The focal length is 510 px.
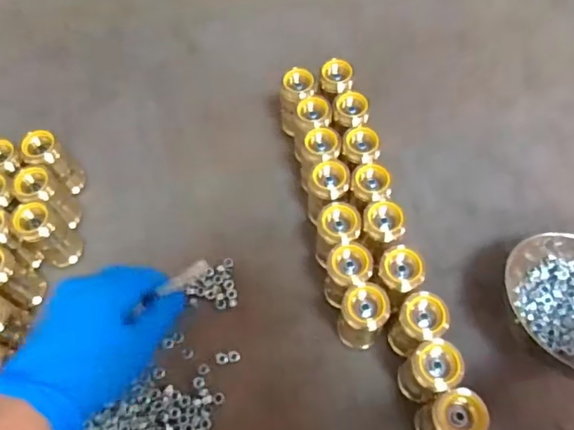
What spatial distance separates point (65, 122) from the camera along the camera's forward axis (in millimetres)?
477

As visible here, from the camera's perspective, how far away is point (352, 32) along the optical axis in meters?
0.50

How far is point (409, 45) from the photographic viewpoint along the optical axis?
480 mm

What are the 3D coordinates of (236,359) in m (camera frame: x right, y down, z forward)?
(-0.037, 0.107, 0.377)

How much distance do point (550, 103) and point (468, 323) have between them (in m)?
0.22

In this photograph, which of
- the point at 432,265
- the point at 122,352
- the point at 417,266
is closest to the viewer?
the point at 122,352

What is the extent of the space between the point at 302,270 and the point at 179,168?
142 mm

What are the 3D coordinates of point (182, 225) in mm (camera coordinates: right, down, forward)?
(-87, 9, 424)

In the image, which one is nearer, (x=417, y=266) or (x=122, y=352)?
(x=122, y=352)

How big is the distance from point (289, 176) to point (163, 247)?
0.12m

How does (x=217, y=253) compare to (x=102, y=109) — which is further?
(x=102, y=109)

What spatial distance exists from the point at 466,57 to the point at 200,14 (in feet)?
0.87

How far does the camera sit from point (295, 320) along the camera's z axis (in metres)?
0.39

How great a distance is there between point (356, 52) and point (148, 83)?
201 millimetres

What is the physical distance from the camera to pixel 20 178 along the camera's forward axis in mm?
390

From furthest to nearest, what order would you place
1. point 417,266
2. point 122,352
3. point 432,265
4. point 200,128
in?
point 200,128, point 432,265, point 417,266, point 122,352

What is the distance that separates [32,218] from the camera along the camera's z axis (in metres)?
0.38

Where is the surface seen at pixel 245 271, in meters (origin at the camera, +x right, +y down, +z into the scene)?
(-0.034, 0.045, 0.408)

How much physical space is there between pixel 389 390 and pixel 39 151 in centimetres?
32.7

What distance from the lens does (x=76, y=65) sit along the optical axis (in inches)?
19.47

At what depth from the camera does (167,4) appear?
0.52m

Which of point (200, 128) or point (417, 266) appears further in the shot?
point (200, 128)

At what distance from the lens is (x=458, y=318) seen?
1.276 feet
